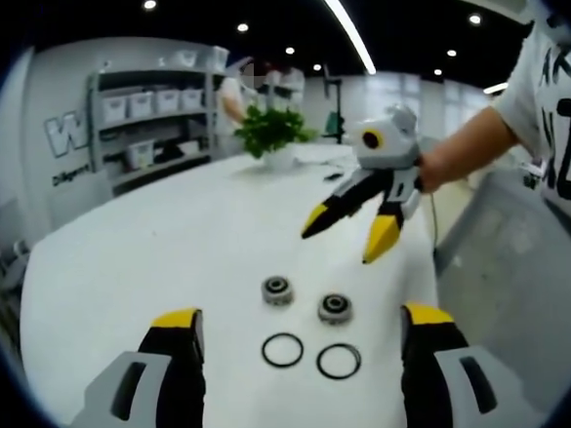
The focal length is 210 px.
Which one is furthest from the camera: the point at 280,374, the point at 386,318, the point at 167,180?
the point at 167,180

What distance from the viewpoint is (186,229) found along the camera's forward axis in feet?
1.483

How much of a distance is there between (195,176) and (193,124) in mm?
2195

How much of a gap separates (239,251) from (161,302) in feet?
0.556

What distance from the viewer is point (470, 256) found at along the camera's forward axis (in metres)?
0.231

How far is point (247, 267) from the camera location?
0.323 m

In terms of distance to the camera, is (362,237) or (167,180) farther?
(167,180)

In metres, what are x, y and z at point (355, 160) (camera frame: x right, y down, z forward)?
(0.403, -0.312, 1.125)

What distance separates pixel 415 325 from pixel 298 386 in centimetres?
14.3

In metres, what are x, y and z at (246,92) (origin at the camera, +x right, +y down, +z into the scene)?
(-0.327, -0.974, 1.442)

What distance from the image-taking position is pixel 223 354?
181 millimetres

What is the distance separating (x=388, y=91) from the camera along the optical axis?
4104 millimetres

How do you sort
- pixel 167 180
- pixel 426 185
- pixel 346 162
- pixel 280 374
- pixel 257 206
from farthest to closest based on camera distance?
1. pixel 346 162
2. pixel 167 180
3. pixel 257 206
4. pixel 426 185
5. pixel 280 374

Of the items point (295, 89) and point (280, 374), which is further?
point (295, 89)

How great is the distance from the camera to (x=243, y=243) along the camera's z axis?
0.393m

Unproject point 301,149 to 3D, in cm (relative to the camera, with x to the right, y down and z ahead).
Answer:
(11.6, -49.2, 153.2)

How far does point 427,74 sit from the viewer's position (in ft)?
11.111

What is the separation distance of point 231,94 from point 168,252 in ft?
4.627

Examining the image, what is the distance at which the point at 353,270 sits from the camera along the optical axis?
301mm

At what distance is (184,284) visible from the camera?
28.6 cm

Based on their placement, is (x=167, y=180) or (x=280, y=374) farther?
(x=167, y=180)

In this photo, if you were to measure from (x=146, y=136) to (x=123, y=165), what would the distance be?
0.472 metres

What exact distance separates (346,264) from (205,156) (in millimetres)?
2897
